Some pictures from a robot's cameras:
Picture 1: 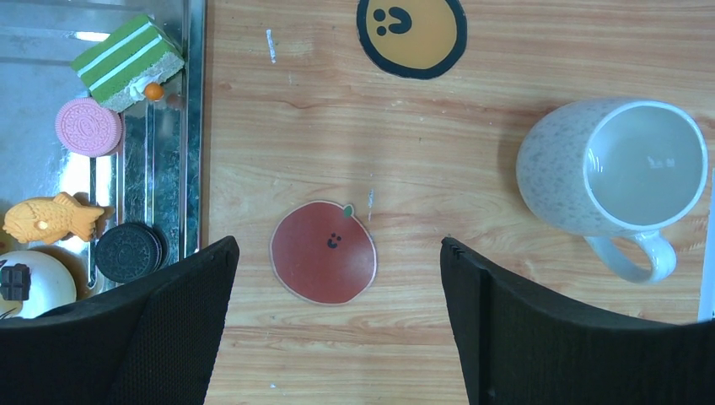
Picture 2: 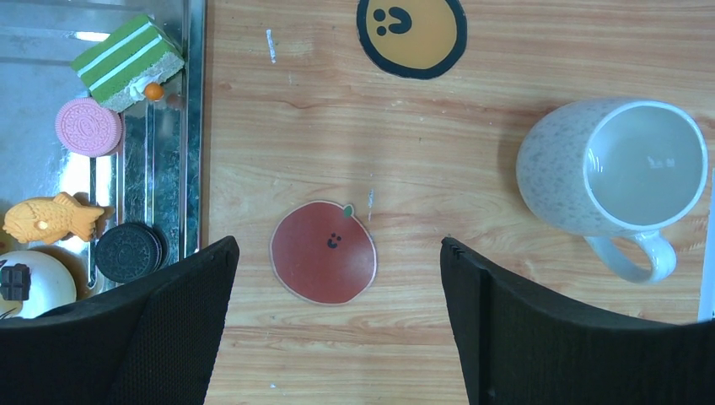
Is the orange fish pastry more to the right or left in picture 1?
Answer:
left
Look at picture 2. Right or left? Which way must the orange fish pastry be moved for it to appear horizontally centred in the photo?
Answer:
right
